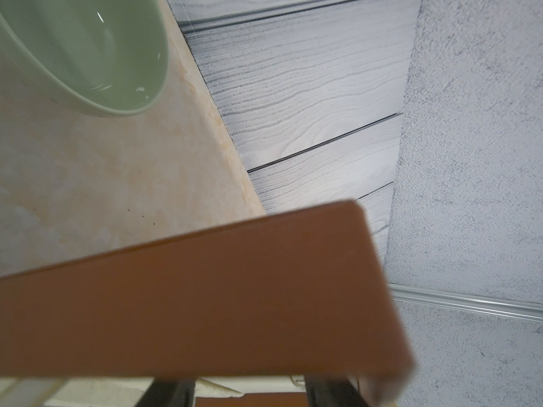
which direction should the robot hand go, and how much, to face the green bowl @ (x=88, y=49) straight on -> left by 11.3 cm; up by 11.5 cm
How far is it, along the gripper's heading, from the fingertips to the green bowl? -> 14.3 cm
